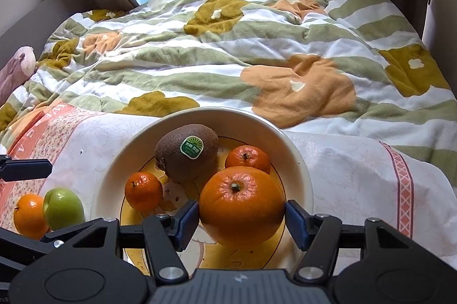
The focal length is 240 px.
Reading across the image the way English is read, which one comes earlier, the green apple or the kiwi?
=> the green apple
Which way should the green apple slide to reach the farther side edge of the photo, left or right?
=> right
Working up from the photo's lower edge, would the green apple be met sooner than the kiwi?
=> yes
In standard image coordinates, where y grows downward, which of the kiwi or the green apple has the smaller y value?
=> the kiwi
